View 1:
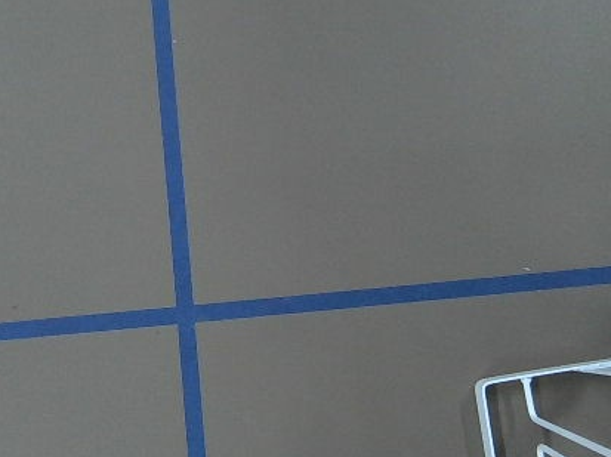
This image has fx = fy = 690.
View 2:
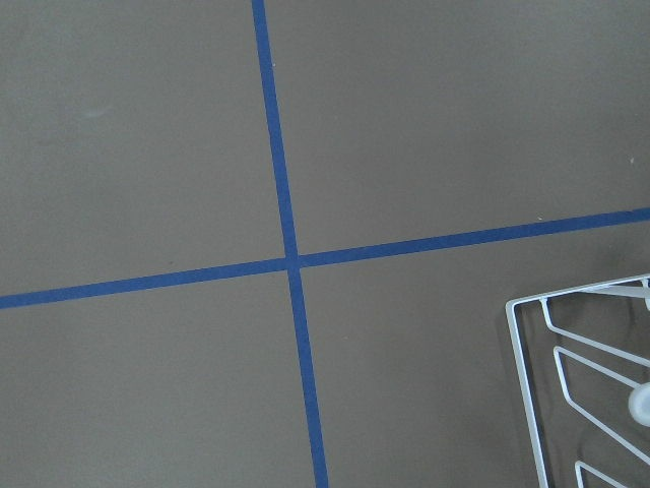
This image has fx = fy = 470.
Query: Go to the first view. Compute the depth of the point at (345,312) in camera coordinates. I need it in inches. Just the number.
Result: 15.5
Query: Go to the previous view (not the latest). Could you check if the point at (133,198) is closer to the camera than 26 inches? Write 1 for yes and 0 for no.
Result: 1
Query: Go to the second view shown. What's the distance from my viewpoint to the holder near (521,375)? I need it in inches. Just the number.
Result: 14.4
